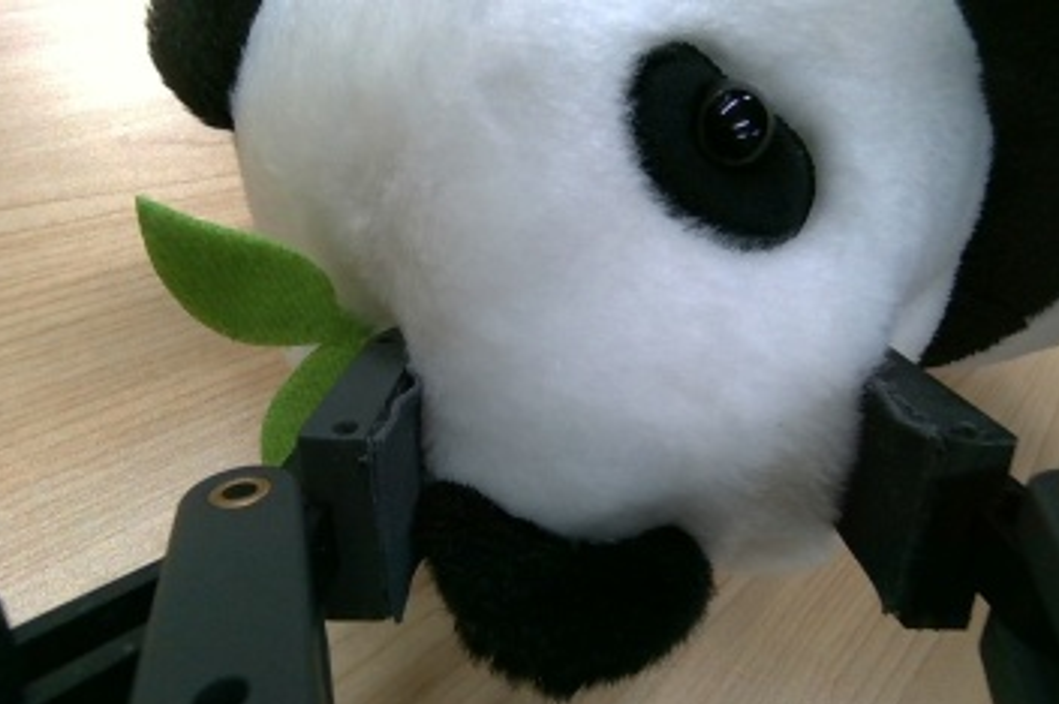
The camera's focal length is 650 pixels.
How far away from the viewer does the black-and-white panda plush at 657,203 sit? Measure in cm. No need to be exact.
Roughly 8 cm.

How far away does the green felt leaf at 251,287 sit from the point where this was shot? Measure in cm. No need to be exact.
Roughly 10 cm.

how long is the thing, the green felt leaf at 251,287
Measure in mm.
Roughly 33 mm.

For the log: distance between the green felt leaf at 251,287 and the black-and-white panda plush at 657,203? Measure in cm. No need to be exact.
Roughly 6 cm.

